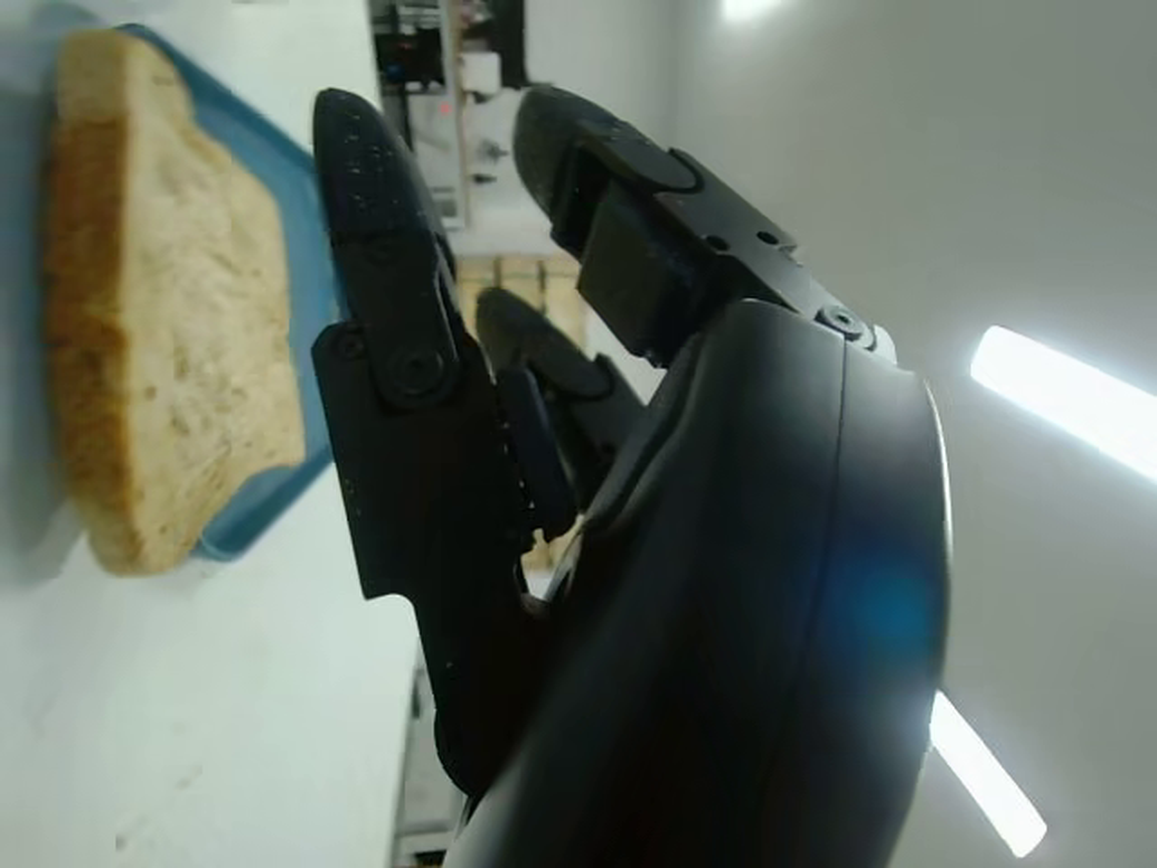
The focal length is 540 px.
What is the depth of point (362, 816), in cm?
37.9
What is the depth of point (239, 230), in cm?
18.6
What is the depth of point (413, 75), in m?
3.24
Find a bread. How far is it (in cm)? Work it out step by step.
Location: (167, 308)
Endpoints: (139, 40), (191, 548)
Apparent size = √((191 - 139)² + (548 - 40)²) = 511 px
Actual size ≈ 13.0 cm
Distance = focal length × actual size / apparent size = 540 × 13.0 / 511 = 13.7 cm
